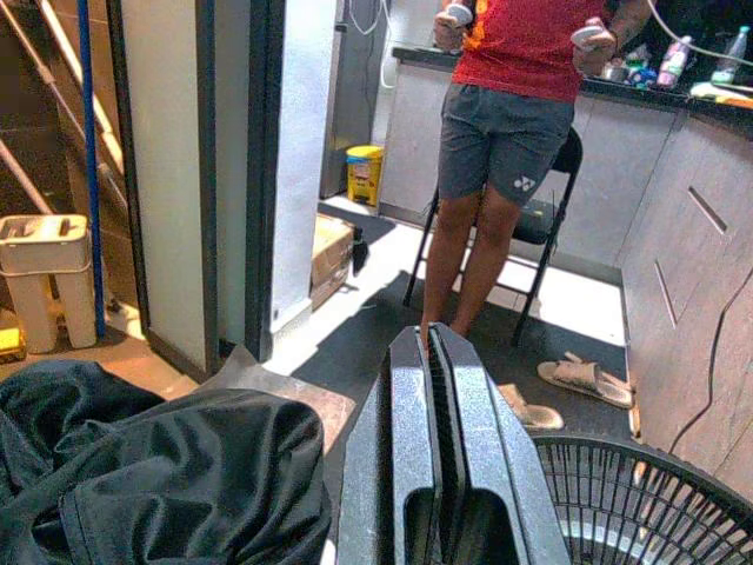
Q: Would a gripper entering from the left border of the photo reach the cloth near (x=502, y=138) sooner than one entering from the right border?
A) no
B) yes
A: A
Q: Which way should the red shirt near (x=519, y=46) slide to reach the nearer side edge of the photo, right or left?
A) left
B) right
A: B
